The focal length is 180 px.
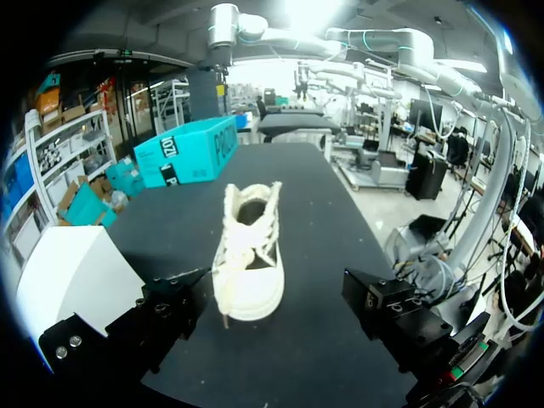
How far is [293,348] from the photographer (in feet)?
0.54

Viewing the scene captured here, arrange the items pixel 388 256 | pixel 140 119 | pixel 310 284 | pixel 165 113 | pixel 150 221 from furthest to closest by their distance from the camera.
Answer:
pixel 165 113
pixel 140 119
pixel 388 256
pixel 150 221
pixel 310 284

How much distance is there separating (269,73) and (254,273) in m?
4.51

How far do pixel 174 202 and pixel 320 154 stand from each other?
594 millimetres

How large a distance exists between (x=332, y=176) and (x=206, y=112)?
1596 millimetres

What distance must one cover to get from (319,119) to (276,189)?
1.95 m

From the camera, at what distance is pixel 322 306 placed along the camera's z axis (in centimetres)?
21.0

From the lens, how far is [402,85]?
3269 mm

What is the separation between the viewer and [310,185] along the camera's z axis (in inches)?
19.10

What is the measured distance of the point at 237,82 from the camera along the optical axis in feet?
11.32

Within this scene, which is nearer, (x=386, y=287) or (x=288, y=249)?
(x=386, y=287)

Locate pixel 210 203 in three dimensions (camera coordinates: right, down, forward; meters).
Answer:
(-0.161, -0.013, 0.416)

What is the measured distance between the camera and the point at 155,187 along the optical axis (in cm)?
50.4

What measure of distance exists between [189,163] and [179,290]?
0.49 metres

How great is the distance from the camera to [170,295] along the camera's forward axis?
6.1 cm

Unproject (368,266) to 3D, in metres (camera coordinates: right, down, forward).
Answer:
(0.151, 0.095, 0.259)

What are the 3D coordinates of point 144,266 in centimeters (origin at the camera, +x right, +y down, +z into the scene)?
(-24.1, 10.5, 25.2)

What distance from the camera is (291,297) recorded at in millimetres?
224

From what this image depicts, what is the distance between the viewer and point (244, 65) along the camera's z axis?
10.386 ft

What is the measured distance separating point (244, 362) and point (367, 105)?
419.0cm

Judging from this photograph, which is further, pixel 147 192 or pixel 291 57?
pixel 291 57

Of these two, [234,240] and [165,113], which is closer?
[234,240]

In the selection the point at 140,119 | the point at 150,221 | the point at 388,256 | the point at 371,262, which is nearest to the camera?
the point at 371,262
